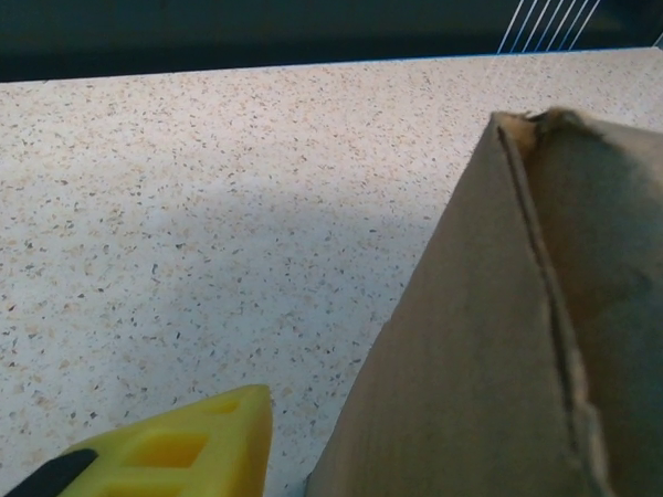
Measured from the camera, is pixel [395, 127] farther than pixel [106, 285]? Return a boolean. True
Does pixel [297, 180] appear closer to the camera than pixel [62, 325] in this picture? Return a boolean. False
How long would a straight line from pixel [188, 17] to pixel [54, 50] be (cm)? Somewhere around 9.7 cm.
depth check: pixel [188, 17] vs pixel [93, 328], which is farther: I'd go with pixel [188, 17].
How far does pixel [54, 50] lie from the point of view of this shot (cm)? 30.1 cm from the camera.
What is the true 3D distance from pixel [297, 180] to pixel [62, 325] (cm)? Estimated: 15.2 cm.
